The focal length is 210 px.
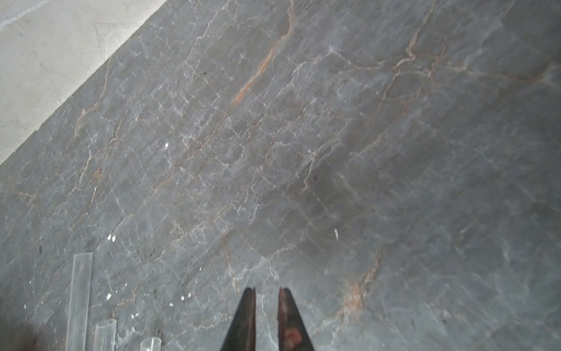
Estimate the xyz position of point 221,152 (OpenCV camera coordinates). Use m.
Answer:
(-0.051, -0.018, 0.179)

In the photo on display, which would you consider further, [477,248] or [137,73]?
[137,73]

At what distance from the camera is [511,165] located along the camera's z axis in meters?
0.12

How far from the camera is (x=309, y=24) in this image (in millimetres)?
170

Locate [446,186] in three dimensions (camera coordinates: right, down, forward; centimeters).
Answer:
(9.5, 0.6, 12.6)

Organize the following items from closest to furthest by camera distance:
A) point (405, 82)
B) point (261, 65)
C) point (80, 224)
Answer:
point (405, 82)
point (261, 65)
point (80, 224)

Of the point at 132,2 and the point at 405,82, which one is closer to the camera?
the point at 405,82

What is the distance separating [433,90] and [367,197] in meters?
0.07

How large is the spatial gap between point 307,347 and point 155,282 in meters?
0.17

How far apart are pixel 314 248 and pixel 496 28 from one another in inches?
6.44

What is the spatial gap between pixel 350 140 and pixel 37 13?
1.145 feet

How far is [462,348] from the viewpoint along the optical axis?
0.371ft

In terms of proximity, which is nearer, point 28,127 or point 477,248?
point 477,248

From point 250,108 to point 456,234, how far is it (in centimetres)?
15.8

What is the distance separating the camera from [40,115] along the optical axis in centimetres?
29.2

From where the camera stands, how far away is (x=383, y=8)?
15.3 centimetres

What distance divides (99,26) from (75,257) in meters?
0.25

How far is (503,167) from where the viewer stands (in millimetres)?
119

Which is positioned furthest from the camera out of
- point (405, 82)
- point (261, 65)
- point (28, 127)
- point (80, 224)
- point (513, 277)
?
point (28, 127)

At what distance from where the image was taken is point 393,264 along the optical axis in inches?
5.03

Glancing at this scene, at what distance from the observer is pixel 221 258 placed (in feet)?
0.54

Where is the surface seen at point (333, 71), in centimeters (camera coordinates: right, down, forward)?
(3.9, -7.1, 15.8)

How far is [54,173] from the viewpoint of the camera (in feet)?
0.85
